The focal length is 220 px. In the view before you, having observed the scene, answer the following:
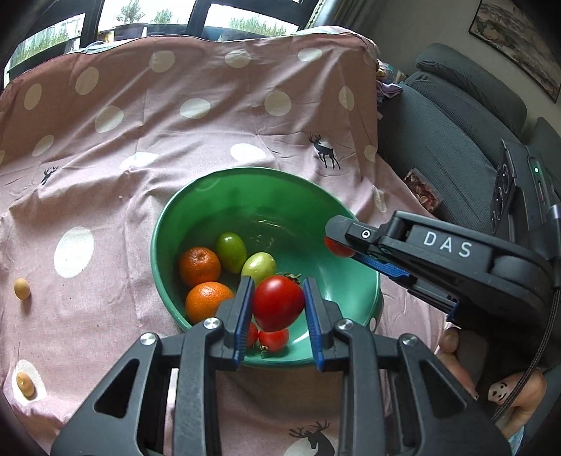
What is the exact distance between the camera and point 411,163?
0.53 metres

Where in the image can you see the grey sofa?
(456, 116)

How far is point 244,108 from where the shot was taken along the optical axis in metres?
0.45

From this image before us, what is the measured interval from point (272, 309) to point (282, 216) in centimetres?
18.8

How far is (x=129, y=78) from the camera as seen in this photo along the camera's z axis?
30.8 cm

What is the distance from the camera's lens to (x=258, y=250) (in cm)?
25.7

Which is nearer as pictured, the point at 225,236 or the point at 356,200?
the point at 225,236

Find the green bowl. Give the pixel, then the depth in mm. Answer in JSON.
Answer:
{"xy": [245, 182], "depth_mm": 245}

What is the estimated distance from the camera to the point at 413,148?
1.761 ft

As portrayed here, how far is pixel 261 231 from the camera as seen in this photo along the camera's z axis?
27.3 centimetres

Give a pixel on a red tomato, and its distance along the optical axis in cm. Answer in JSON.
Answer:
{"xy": [278, 302], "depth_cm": 10.5}

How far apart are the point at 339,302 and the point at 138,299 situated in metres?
0.20

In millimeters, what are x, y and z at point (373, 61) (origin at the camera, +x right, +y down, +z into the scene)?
(275, -498, 450)

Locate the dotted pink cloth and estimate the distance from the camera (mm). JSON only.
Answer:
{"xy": [210, 133], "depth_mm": 392}

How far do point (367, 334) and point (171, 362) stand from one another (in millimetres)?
77

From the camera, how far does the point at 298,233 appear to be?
281mm

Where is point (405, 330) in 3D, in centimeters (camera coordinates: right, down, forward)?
(18.4, 15.0, 25.5)

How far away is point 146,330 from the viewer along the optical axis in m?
0.14

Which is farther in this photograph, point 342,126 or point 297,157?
point 342,126

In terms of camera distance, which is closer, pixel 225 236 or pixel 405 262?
pixel 405 262

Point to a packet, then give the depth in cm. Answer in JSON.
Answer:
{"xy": [423, 191], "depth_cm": 48.3}

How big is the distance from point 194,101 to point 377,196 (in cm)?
47.8
